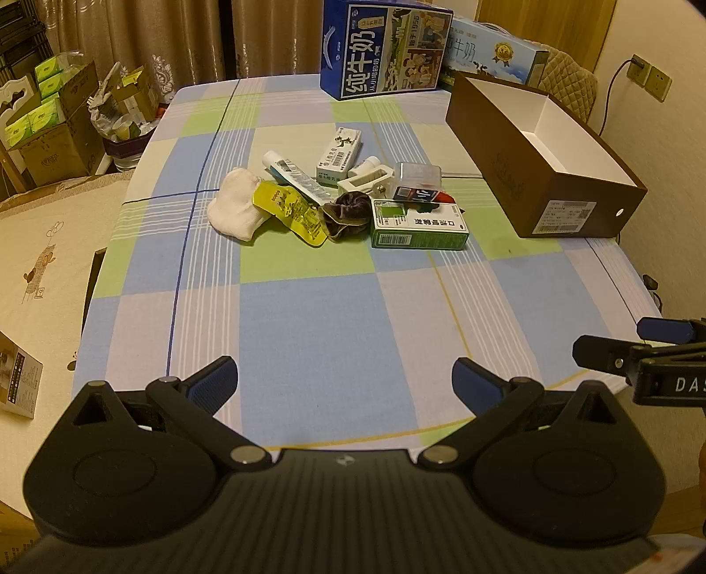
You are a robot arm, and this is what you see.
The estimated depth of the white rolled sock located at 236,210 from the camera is 0.367 metres.
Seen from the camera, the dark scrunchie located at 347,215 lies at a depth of 0.363 metres.
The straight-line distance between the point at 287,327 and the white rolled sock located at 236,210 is 0.156 metres.
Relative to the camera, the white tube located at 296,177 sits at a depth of 0.427 metres.
